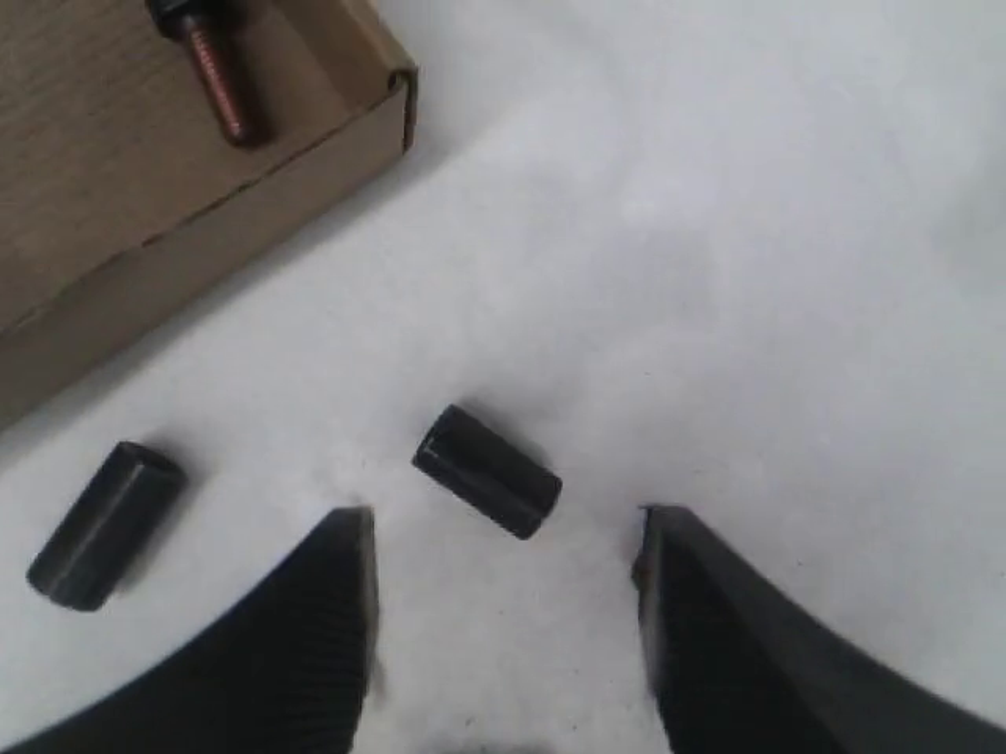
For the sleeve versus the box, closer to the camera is the box.
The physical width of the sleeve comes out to 0.018 meters.
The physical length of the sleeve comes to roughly 0.034 meters.
